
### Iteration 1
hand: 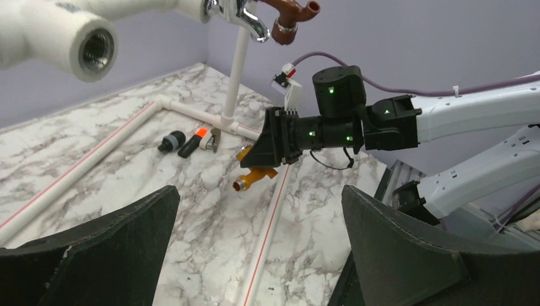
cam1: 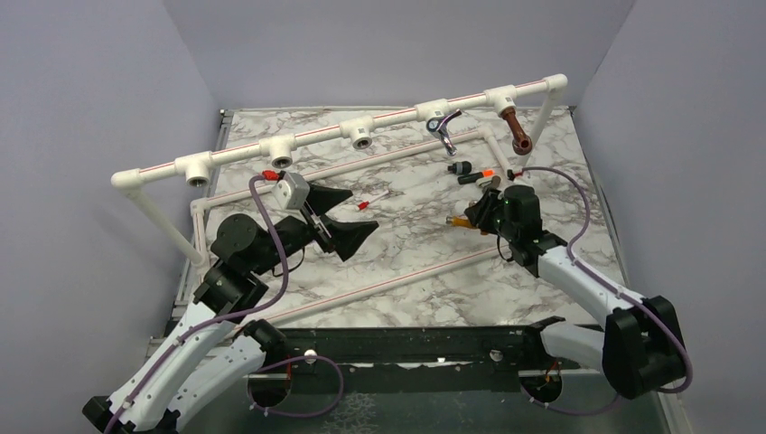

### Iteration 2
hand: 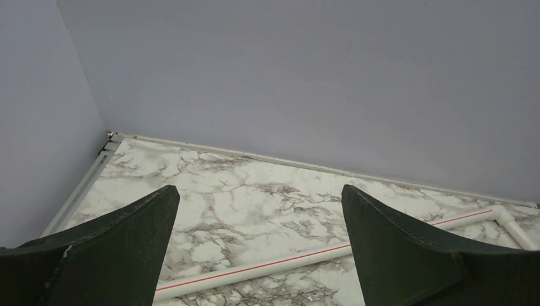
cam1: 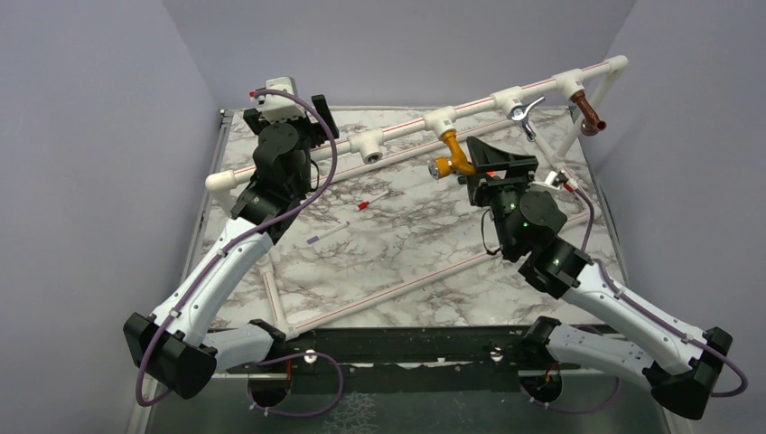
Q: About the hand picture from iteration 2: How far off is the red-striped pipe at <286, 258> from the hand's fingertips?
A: 386 mm
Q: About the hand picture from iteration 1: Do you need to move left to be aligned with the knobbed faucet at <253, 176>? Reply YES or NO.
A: YES
